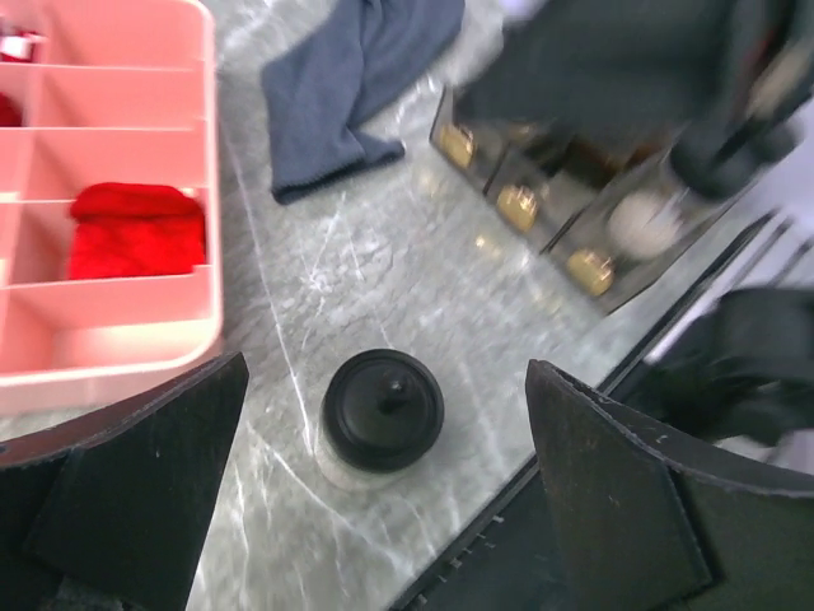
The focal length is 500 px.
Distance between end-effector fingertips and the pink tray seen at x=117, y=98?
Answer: 36.7 cm.
